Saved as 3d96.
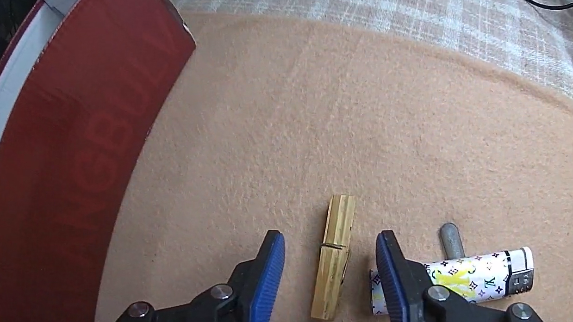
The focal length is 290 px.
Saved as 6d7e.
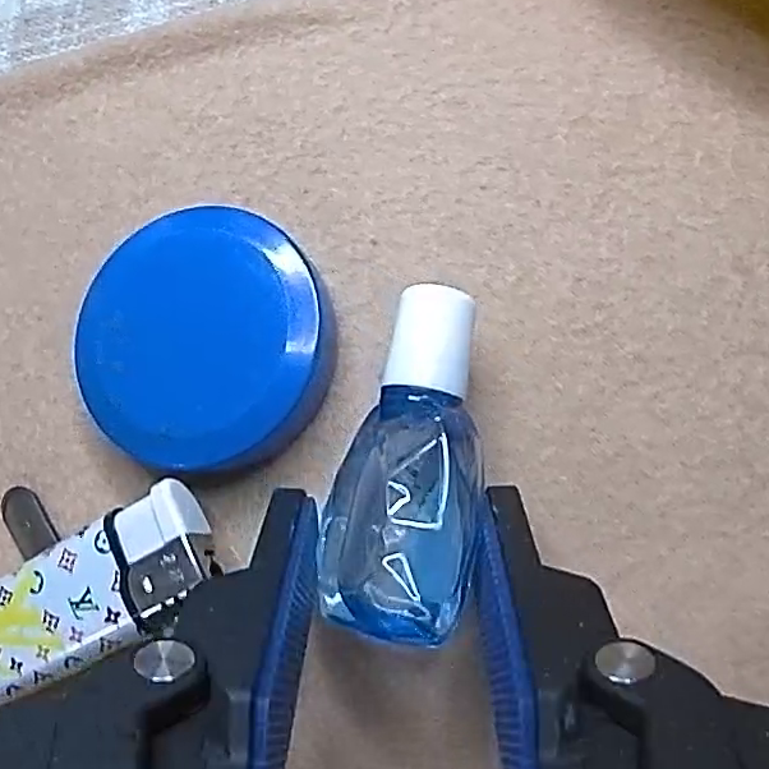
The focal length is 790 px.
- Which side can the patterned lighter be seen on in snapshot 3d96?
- right
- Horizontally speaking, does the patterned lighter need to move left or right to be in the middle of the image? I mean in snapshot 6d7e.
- right
